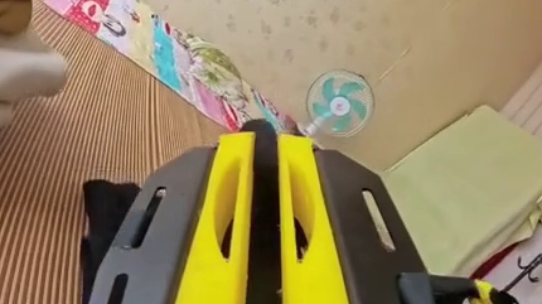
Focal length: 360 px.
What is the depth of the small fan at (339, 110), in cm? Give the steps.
Actual size ≈ 36.7 cm
Edge pixels: (339, 70), (339, 135)
Size in the image = 135 - 70 = 65 px
Depth = focal length × actual size / size in the image = 360 × 36.7 / 65 = 203.3 cm
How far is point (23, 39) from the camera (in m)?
0.313
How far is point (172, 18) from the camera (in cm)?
169.1
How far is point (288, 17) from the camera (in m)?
1.872
